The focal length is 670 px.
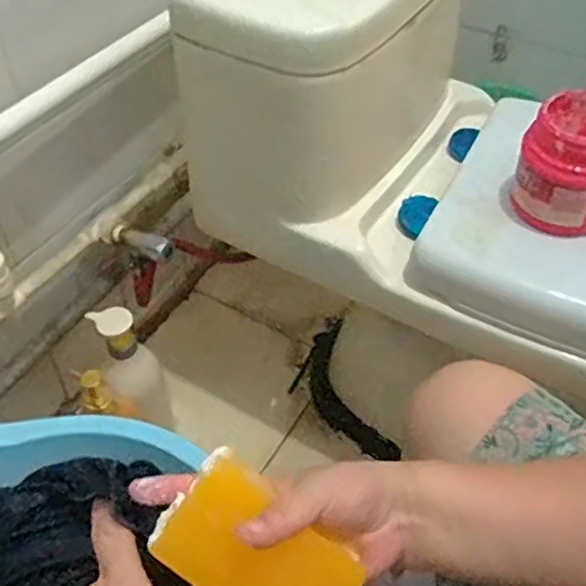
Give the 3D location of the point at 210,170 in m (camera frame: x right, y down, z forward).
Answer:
(-0.089, -0.132, 0.726)

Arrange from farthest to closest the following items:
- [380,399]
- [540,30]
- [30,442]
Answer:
[540,30]
[380,399]
[30,442]

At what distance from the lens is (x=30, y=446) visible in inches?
23.60

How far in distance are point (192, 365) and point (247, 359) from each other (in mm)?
92

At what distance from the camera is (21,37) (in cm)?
71.6

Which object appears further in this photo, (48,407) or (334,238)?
(48,407)

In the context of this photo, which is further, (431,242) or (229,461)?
(431,242)

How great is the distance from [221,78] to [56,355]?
0.442 meters

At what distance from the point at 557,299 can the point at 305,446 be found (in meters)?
0.519

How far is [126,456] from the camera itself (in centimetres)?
61.8

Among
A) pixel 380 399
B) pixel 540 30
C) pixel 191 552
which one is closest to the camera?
pixel 191 552

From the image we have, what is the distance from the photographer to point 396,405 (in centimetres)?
101.8

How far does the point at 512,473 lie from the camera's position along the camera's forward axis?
411mm

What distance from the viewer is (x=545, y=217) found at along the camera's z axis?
63.7 cm

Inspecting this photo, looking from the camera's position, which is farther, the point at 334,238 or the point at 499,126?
the point at 499,126

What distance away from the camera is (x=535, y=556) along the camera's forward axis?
0.386 m

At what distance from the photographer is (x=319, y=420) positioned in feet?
3.430

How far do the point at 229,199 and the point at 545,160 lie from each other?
1.074ft

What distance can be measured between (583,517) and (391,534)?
109 mm

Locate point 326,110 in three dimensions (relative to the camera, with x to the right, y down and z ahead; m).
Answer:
(0.036, -0.194, 0.709)

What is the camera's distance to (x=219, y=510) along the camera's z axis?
369 millimetres

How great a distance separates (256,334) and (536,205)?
60.5 centimetres

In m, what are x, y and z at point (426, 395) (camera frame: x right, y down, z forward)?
(0.111, 0.085, 0.561)
